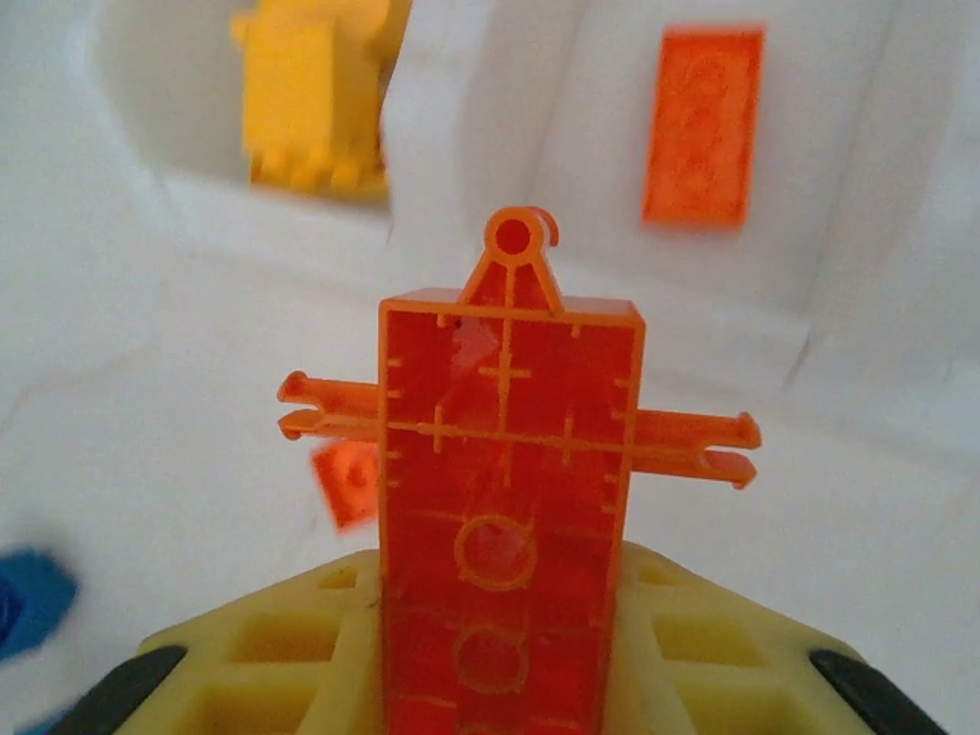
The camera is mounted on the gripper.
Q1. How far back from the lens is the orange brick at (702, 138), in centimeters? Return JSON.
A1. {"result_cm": 19.0}

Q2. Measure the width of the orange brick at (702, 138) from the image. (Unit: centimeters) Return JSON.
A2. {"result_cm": 3.0}

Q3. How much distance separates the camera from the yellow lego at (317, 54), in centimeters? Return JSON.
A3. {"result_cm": 17.9}

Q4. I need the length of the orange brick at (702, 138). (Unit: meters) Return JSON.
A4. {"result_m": 0.063}

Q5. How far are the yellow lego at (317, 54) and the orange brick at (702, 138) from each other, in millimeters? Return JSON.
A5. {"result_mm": 121}

